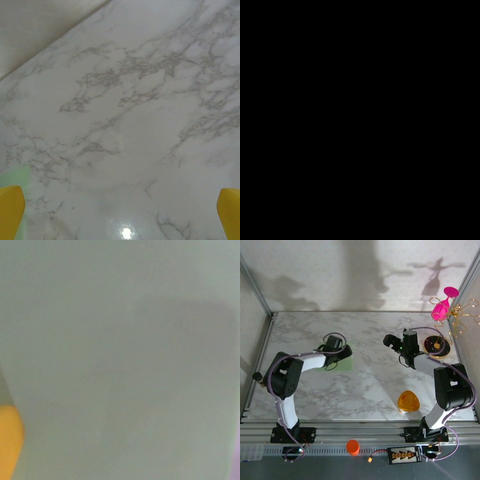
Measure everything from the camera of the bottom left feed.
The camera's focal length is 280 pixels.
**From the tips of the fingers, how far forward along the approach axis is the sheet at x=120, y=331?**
1.1 in

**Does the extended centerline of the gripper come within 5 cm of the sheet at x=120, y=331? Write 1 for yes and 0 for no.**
1

